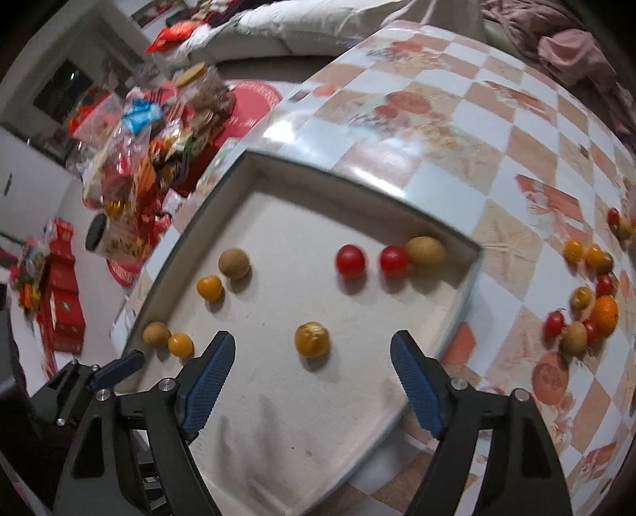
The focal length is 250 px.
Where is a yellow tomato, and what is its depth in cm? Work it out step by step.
Position in the image: (312, 340)
Edge pixels: (294, 344), (329, 337)
Apparent span = √((329 - 294)² + (344 - 337)²) = 36 px
Real span ≈ 2.3 cm
Depth = focal length × real span / apparent span = 250 × 2.3 / 36 = 16.0 cm
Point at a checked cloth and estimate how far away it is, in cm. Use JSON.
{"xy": [456, 131], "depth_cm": 18.1}
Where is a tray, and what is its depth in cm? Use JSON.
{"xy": [278, 436], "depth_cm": 15.0}
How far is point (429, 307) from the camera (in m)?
0.153
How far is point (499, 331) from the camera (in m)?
0.134
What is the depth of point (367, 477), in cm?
13.1
